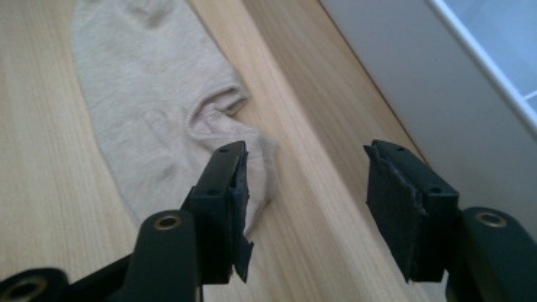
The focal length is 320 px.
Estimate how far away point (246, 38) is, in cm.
19.8
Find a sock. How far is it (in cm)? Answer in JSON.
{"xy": [151, 106], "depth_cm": 18.4}
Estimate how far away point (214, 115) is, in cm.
18.1
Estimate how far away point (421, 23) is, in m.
0.116
